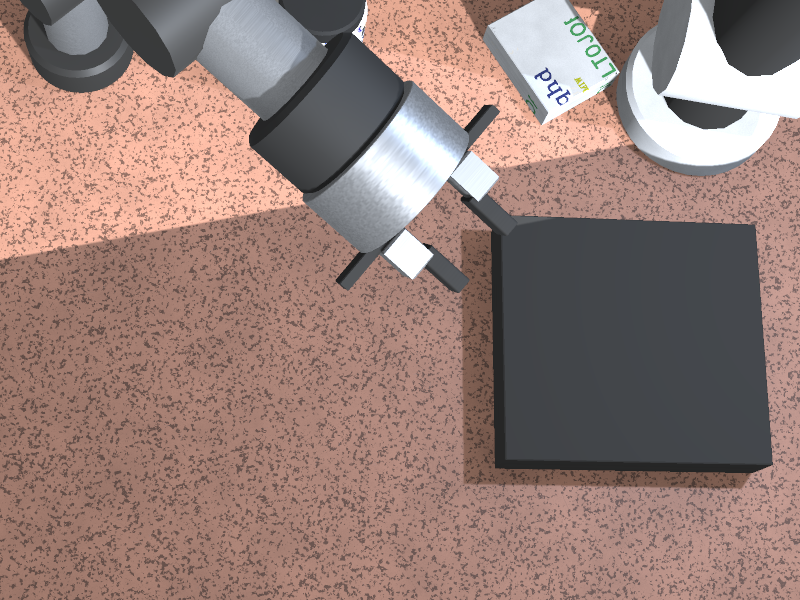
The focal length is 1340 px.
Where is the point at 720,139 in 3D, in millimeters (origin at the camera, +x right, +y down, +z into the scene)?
(247, -124, 1033)

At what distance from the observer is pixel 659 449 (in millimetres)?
954

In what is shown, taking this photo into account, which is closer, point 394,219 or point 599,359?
point 394,219

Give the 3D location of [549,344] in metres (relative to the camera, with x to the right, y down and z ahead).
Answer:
(0.108, 0.032, 0.966)

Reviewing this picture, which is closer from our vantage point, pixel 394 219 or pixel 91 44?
pixel 394 219

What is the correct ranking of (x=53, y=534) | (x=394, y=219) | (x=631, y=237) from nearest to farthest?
(x=394, y=219) → (x=53, y=534) → (x=631, y=237)

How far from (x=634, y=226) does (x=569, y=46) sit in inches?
6.25

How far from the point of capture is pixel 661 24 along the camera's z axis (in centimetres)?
100.0

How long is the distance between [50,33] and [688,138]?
484 mm

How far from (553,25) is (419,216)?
0.613ft

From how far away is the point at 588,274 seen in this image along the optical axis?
3.227 ft

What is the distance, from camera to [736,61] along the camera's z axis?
92.0 cm

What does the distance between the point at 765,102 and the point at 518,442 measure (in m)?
0.299

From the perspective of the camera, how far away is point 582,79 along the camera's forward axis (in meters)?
1.043

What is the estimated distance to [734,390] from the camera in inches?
38.27

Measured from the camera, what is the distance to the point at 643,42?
104.9 cm

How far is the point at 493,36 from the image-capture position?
1.050 m
